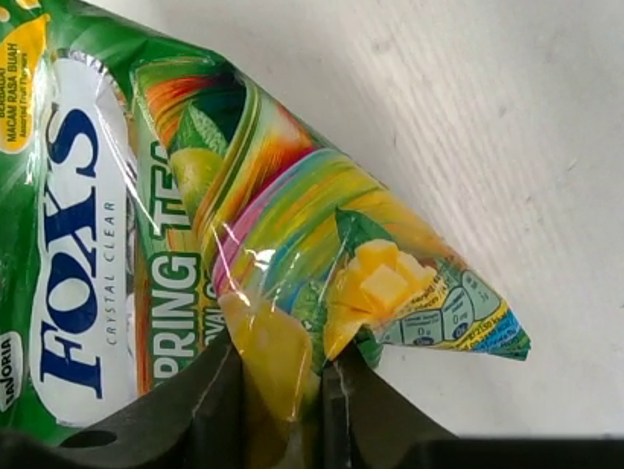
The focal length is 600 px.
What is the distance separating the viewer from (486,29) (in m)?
0.21

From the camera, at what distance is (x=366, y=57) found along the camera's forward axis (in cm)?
21.2

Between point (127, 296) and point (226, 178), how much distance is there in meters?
0.04

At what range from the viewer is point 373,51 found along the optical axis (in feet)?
0.69

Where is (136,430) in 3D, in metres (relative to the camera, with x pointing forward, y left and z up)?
(0.078, 0.023, -0.026)

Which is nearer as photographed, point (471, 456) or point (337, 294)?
point (471, 456)

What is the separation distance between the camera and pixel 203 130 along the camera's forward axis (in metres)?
0.13

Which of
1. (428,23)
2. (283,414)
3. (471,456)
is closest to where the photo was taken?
(471,456)

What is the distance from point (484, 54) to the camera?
0.21 m

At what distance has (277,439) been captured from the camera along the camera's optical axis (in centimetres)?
11.4

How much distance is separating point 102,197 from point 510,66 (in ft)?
0.48

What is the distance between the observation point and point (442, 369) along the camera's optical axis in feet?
0.74

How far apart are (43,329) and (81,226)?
32 mm

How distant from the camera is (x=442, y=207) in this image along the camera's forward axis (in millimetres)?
217

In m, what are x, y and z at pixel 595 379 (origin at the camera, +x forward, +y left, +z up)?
(0.221, -0.107, -0.055)

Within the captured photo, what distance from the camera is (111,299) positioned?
0.473 feet

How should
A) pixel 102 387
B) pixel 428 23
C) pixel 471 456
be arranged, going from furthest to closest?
pixel 428 23
pixel 102 387
pixel 471 456

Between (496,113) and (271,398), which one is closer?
(271,398)

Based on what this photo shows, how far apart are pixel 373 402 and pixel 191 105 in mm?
76

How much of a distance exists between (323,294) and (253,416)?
1.09 inches

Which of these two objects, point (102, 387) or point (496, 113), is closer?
point (102, 387)

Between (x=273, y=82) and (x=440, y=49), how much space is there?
6.0 centimetres

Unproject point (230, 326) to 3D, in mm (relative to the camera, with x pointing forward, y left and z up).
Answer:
(119, 16, -18)
